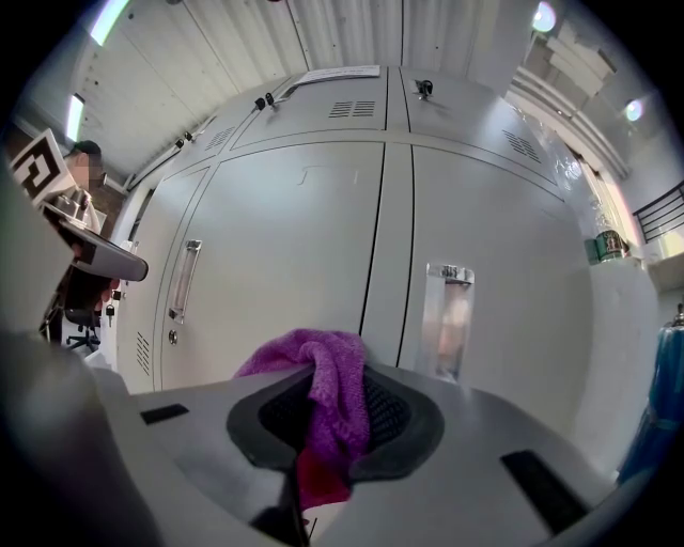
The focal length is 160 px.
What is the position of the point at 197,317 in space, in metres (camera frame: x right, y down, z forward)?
(-0.160, 0.045, 0.142)

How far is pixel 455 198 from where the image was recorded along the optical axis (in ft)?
0.419

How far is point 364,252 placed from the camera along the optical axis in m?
0.129

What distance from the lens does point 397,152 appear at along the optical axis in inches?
5.87

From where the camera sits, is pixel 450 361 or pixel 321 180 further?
pixel 321 180

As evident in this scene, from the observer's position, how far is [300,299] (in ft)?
0.421

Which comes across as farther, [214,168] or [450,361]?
[214,168]

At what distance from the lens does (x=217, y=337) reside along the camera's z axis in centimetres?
13.3

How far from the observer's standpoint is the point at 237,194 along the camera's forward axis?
0.557 ft

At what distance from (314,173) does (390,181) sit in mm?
81

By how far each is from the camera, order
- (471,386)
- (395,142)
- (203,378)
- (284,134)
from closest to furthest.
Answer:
(471,386), (203,378), (395,142), (284,134)

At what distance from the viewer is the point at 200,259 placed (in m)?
0.158

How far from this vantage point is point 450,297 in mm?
111

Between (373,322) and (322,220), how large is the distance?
0.097 m

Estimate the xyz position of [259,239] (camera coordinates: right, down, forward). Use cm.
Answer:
(-8.1, -3.7, 14.8)

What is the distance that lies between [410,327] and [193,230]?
0.919 ft

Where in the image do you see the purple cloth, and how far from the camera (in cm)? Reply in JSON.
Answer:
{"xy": [322, 389], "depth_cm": 7.2}

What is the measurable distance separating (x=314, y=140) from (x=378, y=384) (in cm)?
25.8
